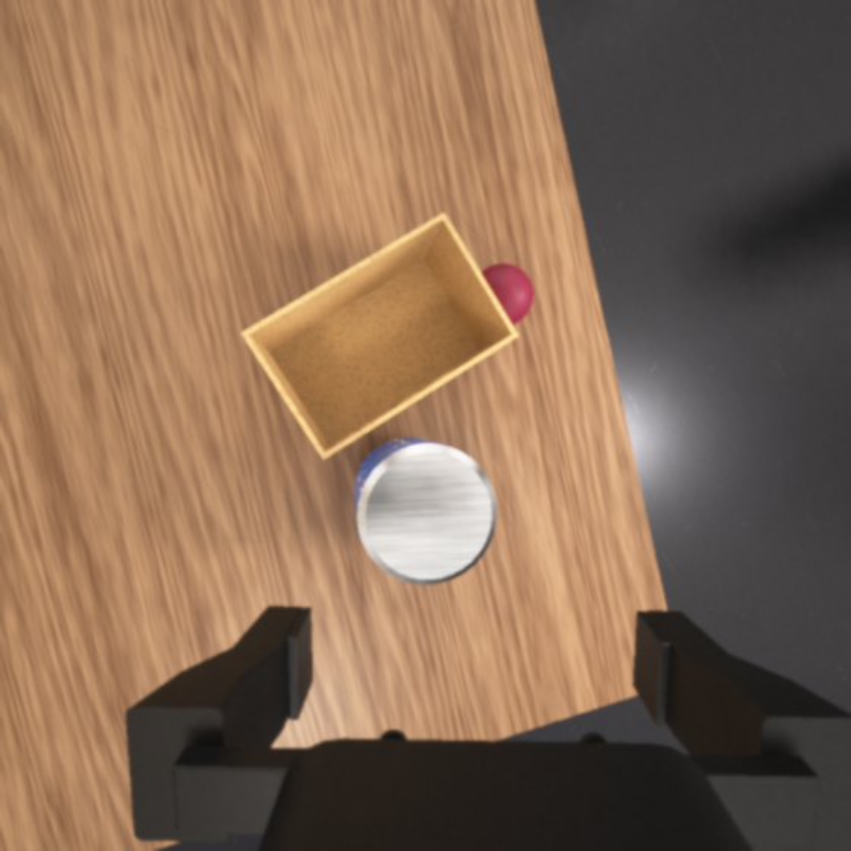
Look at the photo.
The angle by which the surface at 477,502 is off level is 0°.
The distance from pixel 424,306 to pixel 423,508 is 16.6cm.
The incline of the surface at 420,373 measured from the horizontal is 0°.
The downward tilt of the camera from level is 82°.
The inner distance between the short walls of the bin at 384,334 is 12.6cm.
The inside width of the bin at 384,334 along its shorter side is 7.6cm.
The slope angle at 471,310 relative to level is 90°.
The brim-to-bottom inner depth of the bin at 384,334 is 8.0cm.
